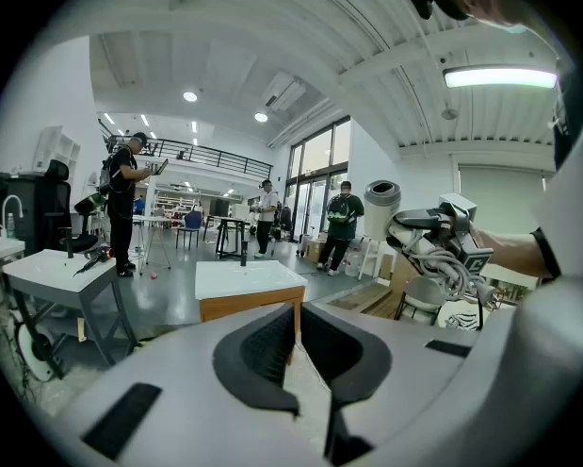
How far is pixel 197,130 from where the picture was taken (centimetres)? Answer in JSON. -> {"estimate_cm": 476.9}
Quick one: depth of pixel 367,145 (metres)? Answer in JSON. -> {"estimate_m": 2.625}
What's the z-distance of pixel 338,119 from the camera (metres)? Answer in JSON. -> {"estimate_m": 3.657}
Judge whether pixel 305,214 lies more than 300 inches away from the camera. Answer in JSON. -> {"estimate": false}
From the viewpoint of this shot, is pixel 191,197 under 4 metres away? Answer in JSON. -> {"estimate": false}
